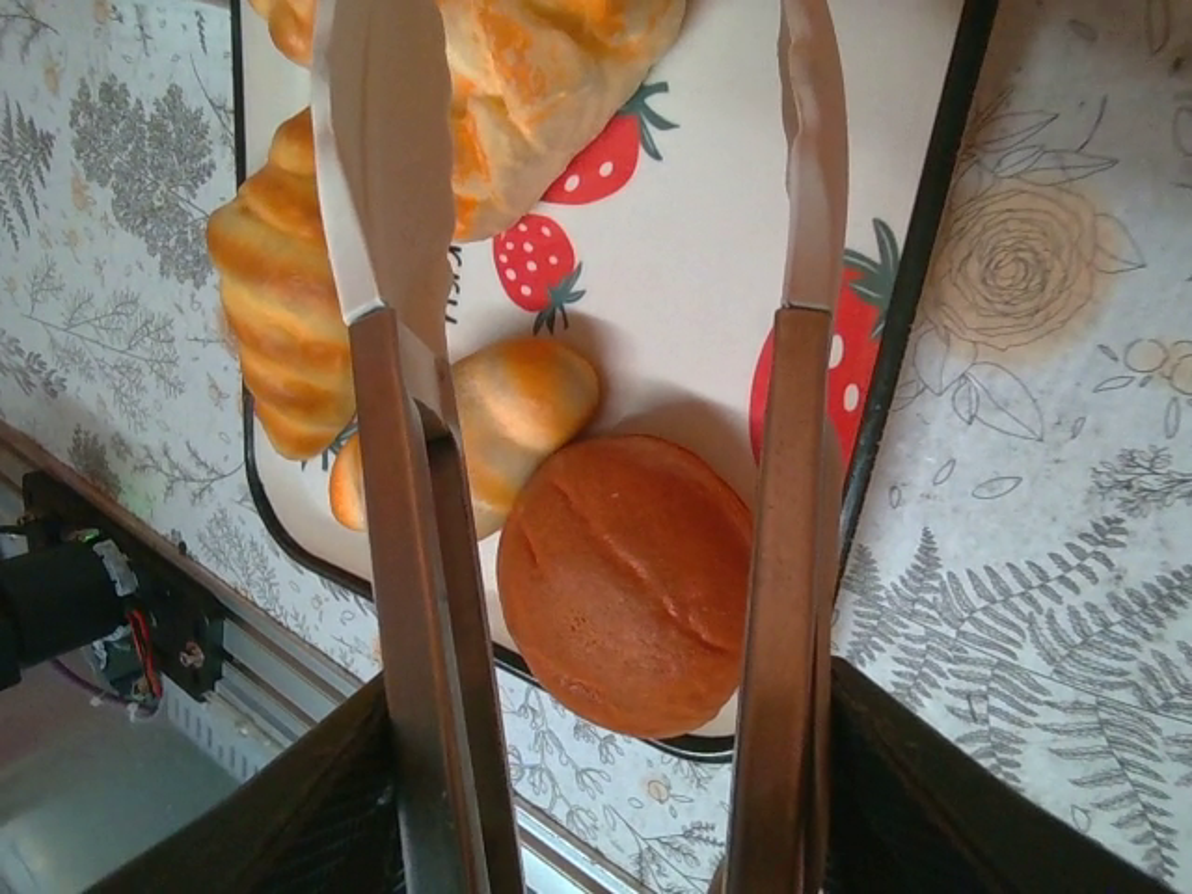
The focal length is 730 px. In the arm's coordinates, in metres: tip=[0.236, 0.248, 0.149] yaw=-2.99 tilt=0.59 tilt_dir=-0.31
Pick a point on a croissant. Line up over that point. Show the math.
Croissant: pixel (544, 69)
Where the gripper would land: (614, 696)
Error right in the image: about -0.072 m
Error up in the image: about 0.109 m
Image right, in the arm's axes = (cos(yaw), sin(yaw)) = (cos(-2.99), sin(-2.99)) = (-0.989, -0.151)
Image up, in the arm's axes = (-sin(yaw), cos(yaw)) = (0.151, -0.989)
Move = error right * image right + error up * image up = -0.072 * (-0.989, -0.151) + 0.109 * (0.151, -0.989) = (0.088, -0.097) m
New position = tip + move = (0.236, 0.248) + (0.088, -0.097) = (0.324, 0.151) m
Length of the move = sqrt(0.088^2 + (-0.097)^2) = 0.131 m
Lined up before moving (within 0.02 m)? 0.131 >= 0.02, so no
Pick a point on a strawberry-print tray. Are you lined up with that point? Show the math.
Strawberry-print tray: pixel (643, 261)
Where the gripper would land: (614, 696)
Error right in the image: about -0.065 m (measured in the arm's xy plane; from this camera angle, the point appears right of the landing spot)
Error up in the image: about 0.062 m
Image right, in the arm's axes = (cos(yaw), sin(yaw)) = (cos(-2.99), sin(-2.99)) = (-0.989, -0.151)
Image up, in the arm's axes = (-sin(yaw), cos(yaw)) = (0.151, -0.989)
Move = error right * image right + error up * image up = -0.065 * (-0.989, -0.151) + 0.062 * (0.151, -0.989) = (0.074, -0.052) m
New position = tip + move = (0.236, 0.248) + (0.074, -0.052) = (0.310, 0.196) m
Length of the move = sqrt(0.074^2 + (-0.052)^2) = 0.090 m
Lined up (within 0.02 m)? 0.090 >= 0.02, so no
